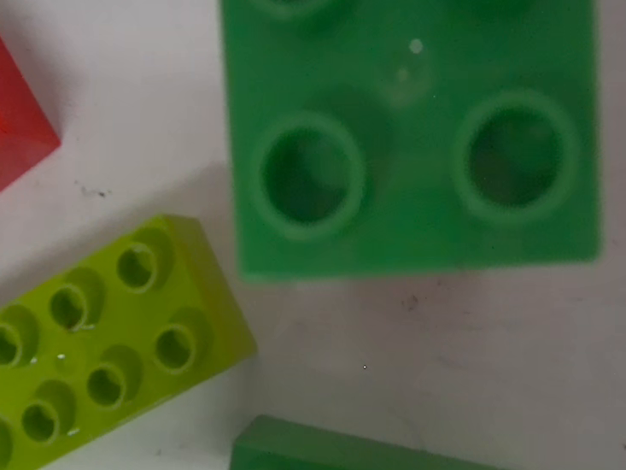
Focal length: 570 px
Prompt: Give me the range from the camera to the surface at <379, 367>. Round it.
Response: 0.13 m.

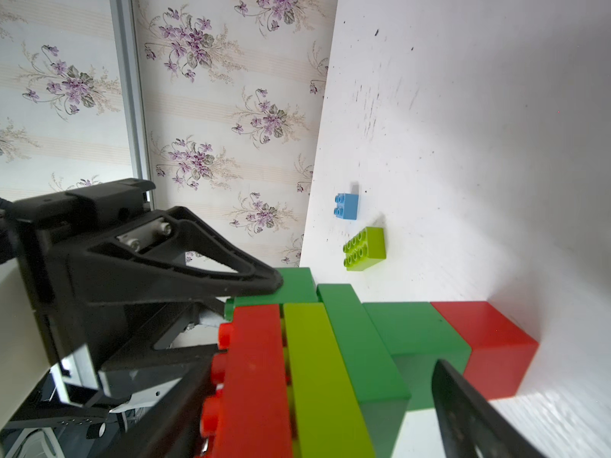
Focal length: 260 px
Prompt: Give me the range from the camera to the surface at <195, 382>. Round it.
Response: 0.09 m.

